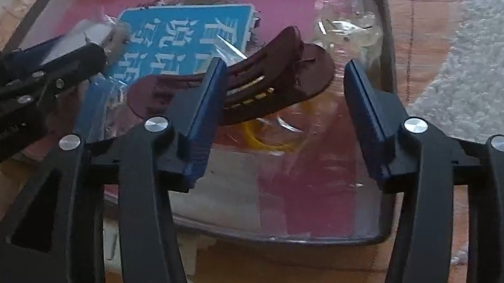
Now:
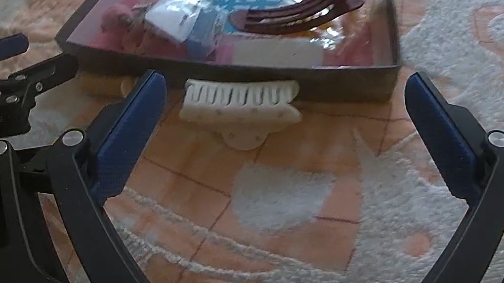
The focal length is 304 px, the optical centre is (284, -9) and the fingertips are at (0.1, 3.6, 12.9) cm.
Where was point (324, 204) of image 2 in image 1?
out of view
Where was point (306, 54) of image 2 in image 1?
[230, 182]
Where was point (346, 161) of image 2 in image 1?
out of view
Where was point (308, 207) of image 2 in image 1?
out of view
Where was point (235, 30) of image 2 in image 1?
[135, 116]
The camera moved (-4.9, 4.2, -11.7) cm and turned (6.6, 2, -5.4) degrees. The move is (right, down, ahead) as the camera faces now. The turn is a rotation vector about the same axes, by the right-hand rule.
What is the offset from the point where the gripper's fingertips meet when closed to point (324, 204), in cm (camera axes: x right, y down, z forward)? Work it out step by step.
In image 1: out of view, so can't triangulate
Estimated depth ≈ 13.8 cm
Right of the camera ≈ 2.2 cm
Down from the camera ≈ 11.9 cm
From the fingertips = (right, down, depth) − fingertips = (2.2, 11.9, 13.8) − (0.1, 3.6, 12.9) = (2.1, 8.3, 0.9) cm
Would the fingertips close on that exact spot? no
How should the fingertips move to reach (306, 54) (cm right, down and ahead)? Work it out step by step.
In image 1: (230, 182)
Lens distortion: too large to triangulate
Estimated depth ≈ 21.4 cm
Right of the camera = (x − centre x) × depth ÷ focal length = (306 − 284) × 21.4 ÷ 304 = 1.5 cm
Down from the camera = (y − centre y) × depth ÷ focal length = (54 − (-9)) × 21.4 ÷ 304 = 4.4 cm
From the fingertips = (right, down, depth) − fingertips = (1.5, 4.4, 21.4) − (0.1, 3.6, 12.9) = (1.4, 0.8, 8.5) cm
Would the fingertips close on that exact spot? no
